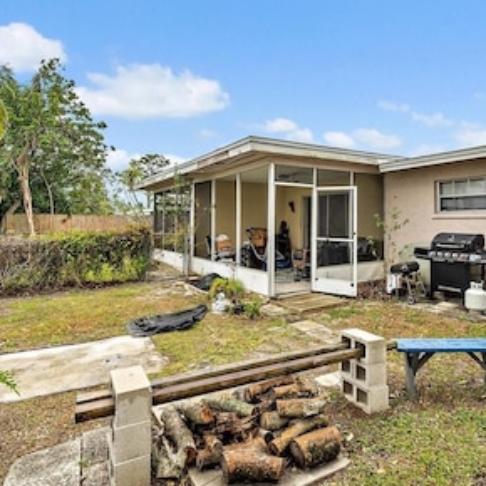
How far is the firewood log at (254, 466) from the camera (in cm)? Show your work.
Opposite edges: (220, 466), (287, 466)
True span ≈ 34.8 cm
Apparent span = 287 − 220 = 67 px
Focal length ≈ 390 px
Distance from the camera = focal length × true span ÷ apparent span = 390 × 34.8 ÷ 67 = 202.6 cm
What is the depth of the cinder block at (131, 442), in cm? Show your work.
Opposite edges: (149, 421), (114, 462)
True span ≈ 28.2 cm
Apparent span = √((149 − 114)² + (462 − 421)²) = 54 px
Distance from the camera = focal length × true span ÷ apparent span = 390 × 28.2 ÷ 54 = 203.7 cm
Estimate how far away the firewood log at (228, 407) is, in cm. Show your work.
Opposite edges: (203, 400), (254, 410)
True span ≈ 34.3 cm
Apparent span = √((254 − 203)² + (410 − 400)²) = 52 px
Distance from the camera = focal length × true span ÷ apparent span = 390 × 34.3 ÷ 52 = 257.2 cm
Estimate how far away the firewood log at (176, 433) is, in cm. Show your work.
Opposite edges: (165, 407), (193, 464)
True span ≈ 38.2 cm
Apparent span = √((193 − 165)² + (464 − 407)²) = 64 px
Distance from the camera = focal length × true span ÷ apparent span = 390 × 38.2 ÷ 64 = 232.8 cm
